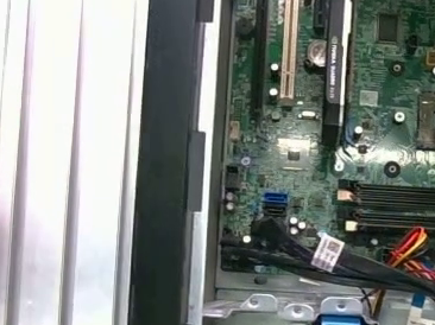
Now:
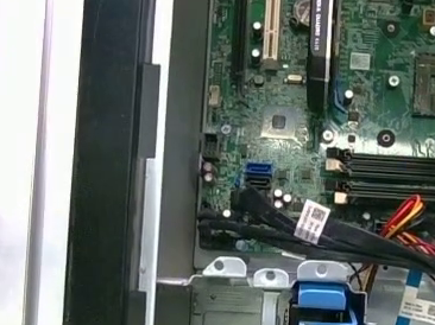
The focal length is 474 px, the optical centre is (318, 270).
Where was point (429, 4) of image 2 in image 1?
[432, 45]
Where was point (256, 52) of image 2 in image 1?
[273, 91]
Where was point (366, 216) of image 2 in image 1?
[374, 242]
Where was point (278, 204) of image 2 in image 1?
[294, 231]
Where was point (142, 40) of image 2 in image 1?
[190, 112]
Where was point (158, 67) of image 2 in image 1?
[204, 134]
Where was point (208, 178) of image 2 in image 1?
[230, 207]
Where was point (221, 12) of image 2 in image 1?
[241, 53]
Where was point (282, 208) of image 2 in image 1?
[297, 234]
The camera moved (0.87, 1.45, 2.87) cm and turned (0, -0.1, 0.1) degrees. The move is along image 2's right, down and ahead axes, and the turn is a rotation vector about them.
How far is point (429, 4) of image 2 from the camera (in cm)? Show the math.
In image 1: (432, 45)
Lens distortion: too large to triangulate
Estimated depth: about 31.7 cm
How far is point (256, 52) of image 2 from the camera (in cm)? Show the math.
In image 1: (273, 91)
Lens distortion: small
With the camera's turn undone = (273, 91) rotated by (0, 0.1, -0.1) degrees = (274, 91)
Shift in y = 91 - 52 = 39 px
Pixels from centre = 91 - 270 = -179 px
Depth = (focal length * move down - pixels from centre * move ahead) / shift = (474 * 1.45 - (-179) * 2.87) / 39 = (687.3 - (-513.73)) / 39 = 1201.03 / 39 = 30.8 cm
